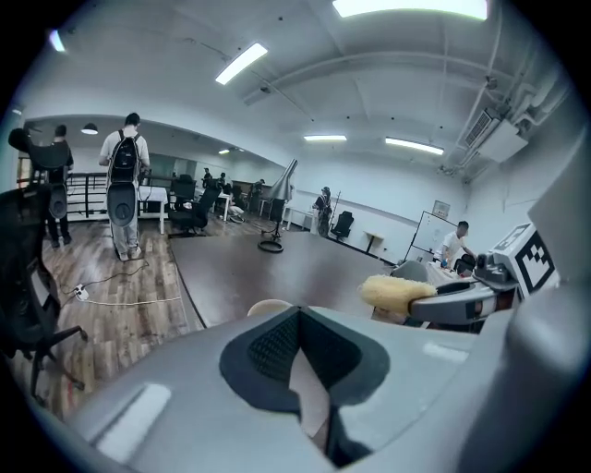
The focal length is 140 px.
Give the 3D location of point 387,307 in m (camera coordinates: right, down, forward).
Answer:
(0.117, 0.090, 0.152)

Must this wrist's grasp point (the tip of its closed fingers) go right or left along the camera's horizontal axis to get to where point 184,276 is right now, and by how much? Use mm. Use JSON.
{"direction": "left", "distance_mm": 343}

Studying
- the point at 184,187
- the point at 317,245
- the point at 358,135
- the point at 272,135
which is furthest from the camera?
the point at 272,135

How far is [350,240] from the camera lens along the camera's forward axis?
162.68 inches

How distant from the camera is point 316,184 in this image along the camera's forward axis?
4530 mm

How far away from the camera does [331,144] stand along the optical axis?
3.94m

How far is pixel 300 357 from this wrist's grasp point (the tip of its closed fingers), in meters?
0.21

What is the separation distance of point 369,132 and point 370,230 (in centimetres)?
267.9

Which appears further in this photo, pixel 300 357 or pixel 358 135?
pixel 358 135

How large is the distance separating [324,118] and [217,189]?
3.08 metres

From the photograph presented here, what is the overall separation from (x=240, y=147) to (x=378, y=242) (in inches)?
182.74

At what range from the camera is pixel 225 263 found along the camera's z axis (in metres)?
0.48

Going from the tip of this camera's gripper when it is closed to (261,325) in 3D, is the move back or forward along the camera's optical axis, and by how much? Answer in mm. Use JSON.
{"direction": "back", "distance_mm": 37}

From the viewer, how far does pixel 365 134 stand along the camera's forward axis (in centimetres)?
292.9

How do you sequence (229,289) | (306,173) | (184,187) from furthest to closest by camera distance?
1. (306,173)
2. (184,187)
3. (229,289)

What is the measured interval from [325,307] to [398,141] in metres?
3.44

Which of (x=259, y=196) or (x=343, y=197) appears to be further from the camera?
(x=259, y=196)

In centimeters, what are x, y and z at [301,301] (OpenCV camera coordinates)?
(1.3, 18.8, 39.1)

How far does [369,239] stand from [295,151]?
3.86 m

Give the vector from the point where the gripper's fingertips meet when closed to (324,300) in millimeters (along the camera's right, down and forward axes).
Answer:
(79, 145, 306)

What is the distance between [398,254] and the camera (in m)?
3.44

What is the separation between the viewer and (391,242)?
352.2cm

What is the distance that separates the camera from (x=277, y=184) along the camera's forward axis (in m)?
0.68

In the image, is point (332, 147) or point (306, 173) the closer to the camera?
point (332, 147)

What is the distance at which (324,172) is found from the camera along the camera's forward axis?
4.33 meters

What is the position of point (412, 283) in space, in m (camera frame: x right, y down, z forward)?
(0.150, 0.059, 0.147)

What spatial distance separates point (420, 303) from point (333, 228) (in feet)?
13.96
